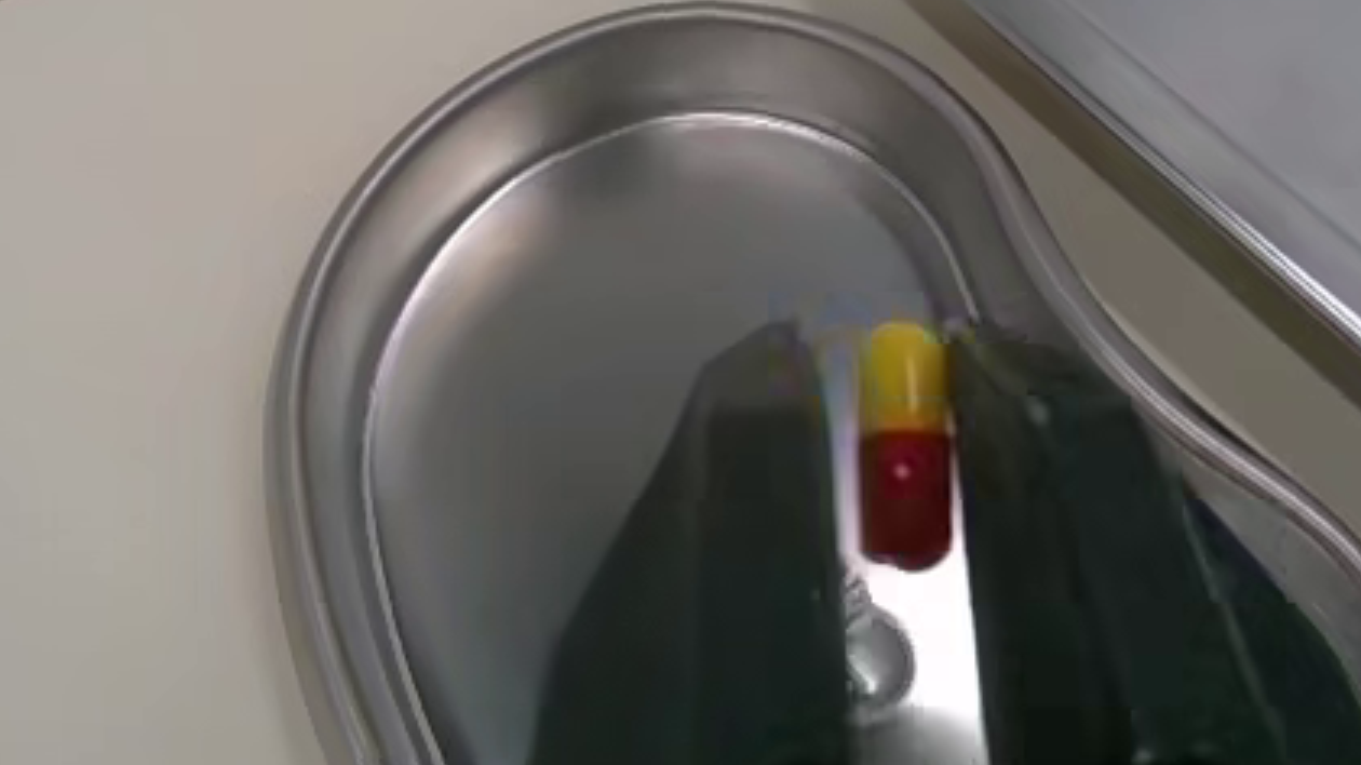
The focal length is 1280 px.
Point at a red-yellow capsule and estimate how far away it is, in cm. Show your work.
Pixel: (908, 465)
Edge pixels: (905, 322), (905, 568)
Size in pixels = 568 - 322 = 246 px
Physical size ≈ 2.0 cm
Depth = focal length × physical size / size in pixels = 1280 × 2.0 / 246 = 10.4 cm
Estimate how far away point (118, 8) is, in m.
0.241
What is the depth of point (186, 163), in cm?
21.8
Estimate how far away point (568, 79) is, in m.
0.202
